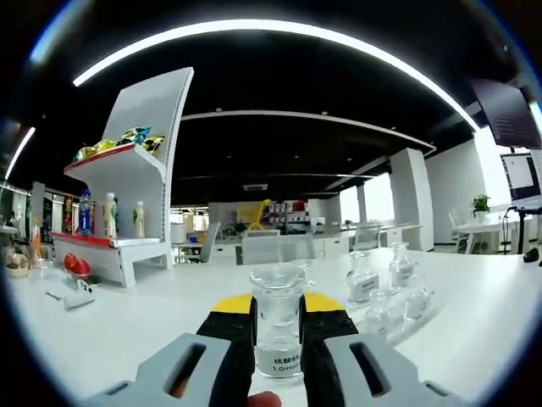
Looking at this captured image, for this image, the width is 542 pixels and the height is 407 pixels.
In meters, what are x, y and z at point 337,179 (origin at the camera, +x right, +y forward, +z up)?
(1.906, 5.350, 0.840)

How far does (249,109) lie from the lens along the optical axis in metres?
2.544

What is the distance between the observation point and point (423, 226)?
301.8cm

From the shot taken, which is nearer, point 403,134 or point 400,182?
point 403,134

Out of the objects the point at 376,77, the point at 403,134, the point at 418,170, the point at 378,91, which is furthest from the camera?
the point at 418,170

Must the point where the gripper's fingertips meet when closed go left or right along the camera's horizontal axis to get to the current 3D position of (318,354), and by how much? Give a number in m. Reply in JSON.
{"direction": "right", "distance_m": 0.018}

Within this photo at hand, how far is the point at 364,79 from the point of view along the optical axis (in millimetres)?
1878

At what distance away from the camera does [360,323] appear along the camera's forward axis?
197 millimetres

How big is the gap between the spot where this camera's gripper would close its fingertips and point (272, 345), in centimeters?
5.3

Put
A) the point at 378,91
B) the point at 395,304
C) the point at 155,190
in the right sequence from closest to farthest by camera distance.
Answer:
the point at 395,304 < the point at 155,190 < the point at 378,91

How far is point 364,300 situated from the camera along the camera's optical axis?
0.233 m

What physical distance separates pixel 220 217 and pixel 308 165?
3172 mm

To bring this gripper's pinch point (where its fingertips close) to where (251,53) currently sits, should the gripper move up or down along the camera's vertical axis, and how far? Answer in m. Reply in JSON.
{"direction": "up", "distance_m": 1.884}

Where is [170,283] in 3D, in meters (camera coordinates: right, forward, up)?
(-0.402, 0.548, -0.294)

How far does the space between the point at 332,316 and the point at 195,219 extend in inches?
231.78

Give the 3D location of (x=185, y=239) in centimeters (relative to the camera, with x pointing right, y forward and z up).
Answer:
(-132.6, 232.5, -48.2)

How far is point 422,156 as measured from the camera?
10.900 feet

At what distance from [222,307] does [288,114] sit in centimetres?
301.0

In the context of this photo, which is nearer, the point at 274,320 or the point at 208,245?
the point at 274,320

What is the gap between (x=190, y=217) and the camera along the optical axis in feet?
17.311

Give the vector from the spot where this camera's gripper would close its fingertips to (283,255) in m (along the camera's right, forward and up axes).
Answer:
(0.043, 0.939, -0.250)

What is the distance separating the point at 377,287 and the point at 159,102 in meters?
1.367

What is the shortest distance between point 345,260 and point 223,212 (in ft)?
17.056

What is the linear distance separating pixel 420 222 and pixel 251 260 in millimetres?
3901

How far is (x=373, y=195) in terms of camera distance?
16.744 feet

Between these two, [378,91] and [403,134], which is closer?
[378,91]

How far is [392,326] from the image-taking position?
19.0 cm
